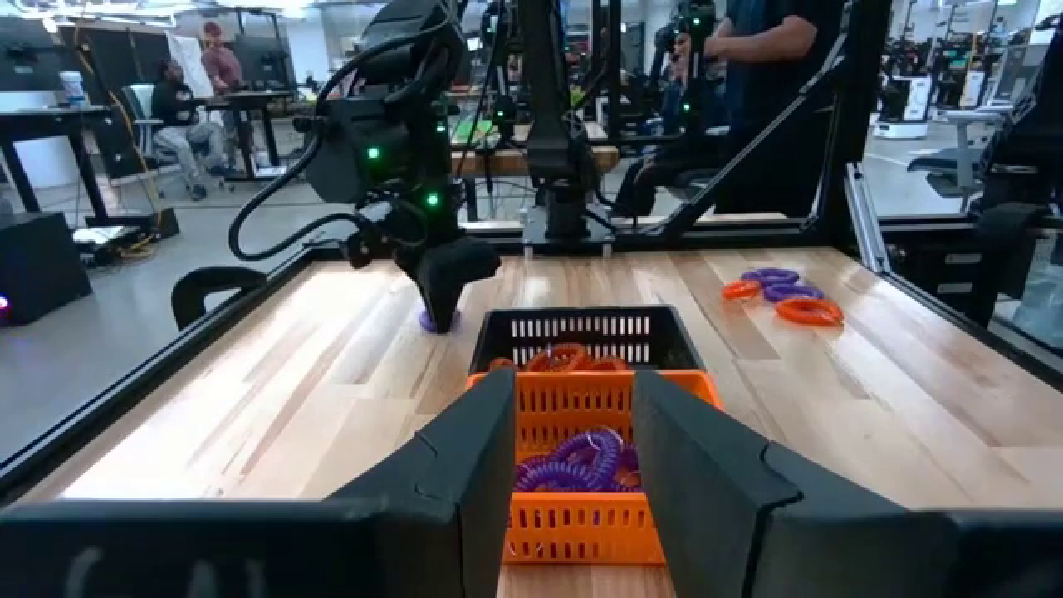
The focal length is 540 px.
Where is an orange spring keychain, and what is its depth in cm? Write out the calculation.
Position in the image: (806, 309)
Endpoints: (778, 311), (841, 311)
Span in the image = 841 - 778 = 63 px
Actual span ≈ 6.2 cm
Distance from the camera = focal length · actual span / span in the image = 540 · 6.2 / 63 = 53.1 cm
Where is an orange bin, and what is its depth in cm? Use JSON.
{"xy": [582, 529], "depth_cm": 26.9}
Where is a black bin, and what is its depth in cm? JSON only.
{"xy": [640, 334], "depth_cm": 45.6}
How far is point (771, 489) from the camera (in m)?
0.062
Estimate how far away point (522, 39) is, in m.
0.633
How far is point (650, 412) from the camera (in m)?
0.094
